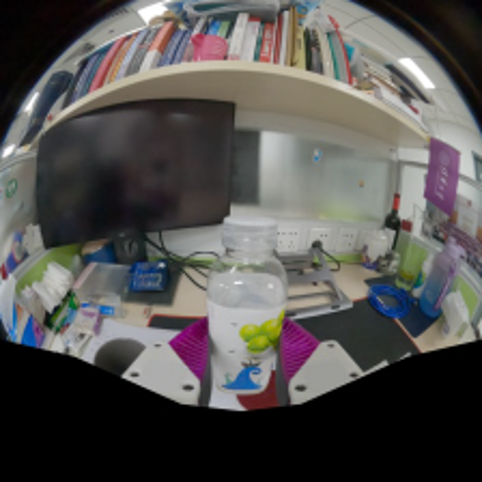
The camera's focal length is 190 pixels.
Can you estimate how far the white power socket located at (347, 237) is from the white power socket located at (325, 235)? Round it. 9 centimetres.
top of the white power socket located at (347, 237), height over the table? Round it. 12 centimetres.
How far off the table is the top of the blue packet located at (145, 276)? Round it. 6 centimetres.
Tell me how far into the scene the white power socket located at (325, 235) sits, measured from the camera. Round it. 56 centimetres.
